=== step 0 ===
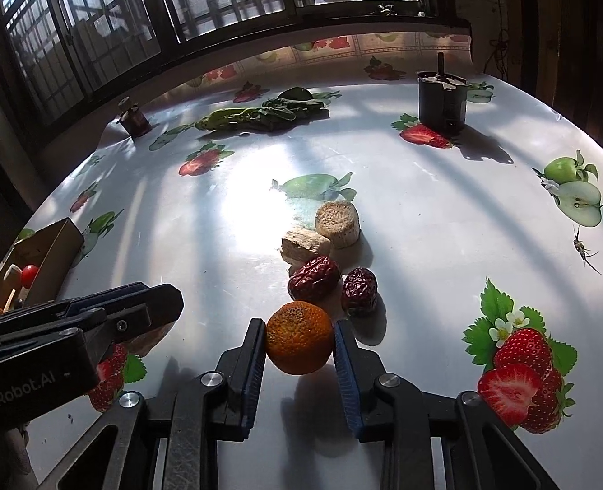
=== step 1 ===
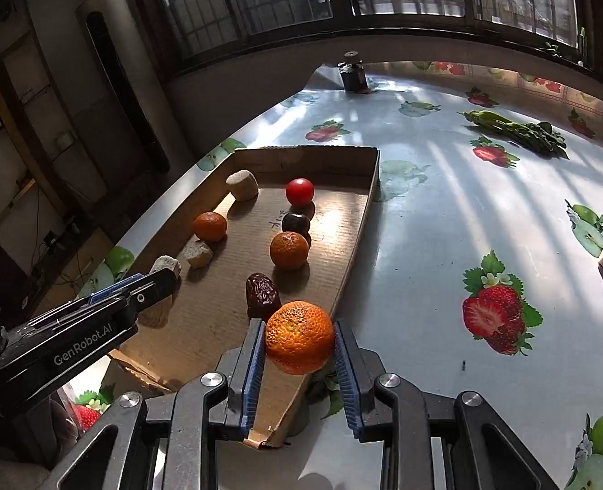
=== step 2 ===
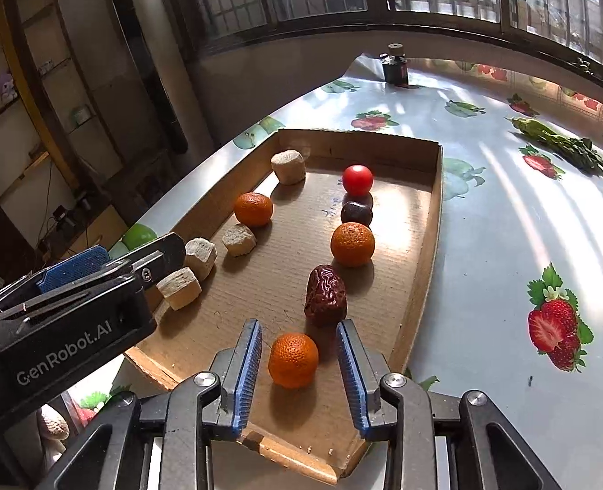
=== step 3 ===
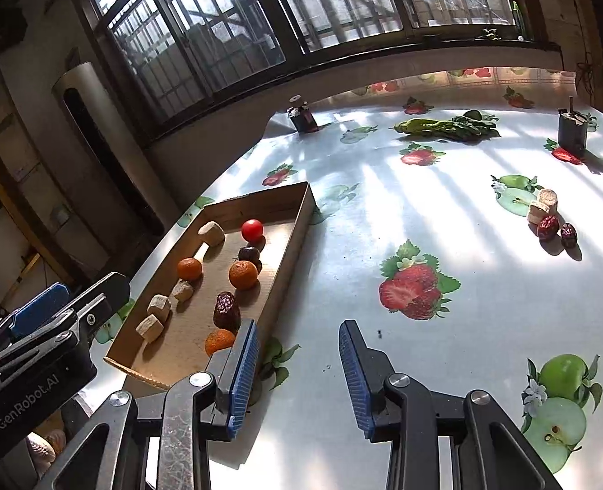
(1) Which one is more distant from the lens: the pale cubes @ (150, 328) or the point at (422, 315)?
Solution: the pale cubes @ (150, 328)
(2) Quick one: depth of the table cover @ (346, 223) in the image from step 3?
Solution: approximately 33 centimeters
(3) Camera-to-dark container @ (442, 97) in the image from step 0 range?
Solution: approximately 23 centimeters
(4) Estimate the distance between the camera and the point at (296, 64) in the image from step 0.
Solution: approximately 47 centimeters
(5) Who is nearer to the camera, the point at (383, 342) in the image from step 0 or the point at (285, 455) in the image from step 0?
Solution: the point at (285, 455) in the image from step 0
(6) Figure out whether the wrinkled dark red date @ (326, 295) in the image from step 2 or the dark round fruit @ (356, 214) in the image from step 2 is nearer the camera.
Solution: the wrinkled dark red date
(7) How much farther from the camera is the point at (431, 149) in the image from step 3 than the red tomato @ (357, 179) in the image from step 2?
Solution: 15 centimeters
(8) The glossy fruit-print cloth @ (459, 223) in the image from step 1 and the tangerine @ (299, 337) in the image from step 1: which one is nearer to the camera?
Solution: the tangerine
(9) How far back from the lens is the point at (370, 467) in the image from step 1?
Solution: approximately 12 centimeters
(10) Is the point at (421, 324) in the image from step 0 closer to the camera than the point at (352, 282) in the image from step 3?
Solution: yep
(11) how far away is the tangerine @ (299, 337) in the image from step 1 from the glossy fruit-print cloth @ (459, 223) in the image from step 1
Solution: approximately 21 centimeters
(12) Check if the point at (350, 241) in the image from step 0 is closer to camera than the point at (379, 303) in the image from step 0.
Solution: nope
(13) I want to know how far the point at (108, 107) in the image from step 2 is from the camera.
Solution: approximately 129 centimeters
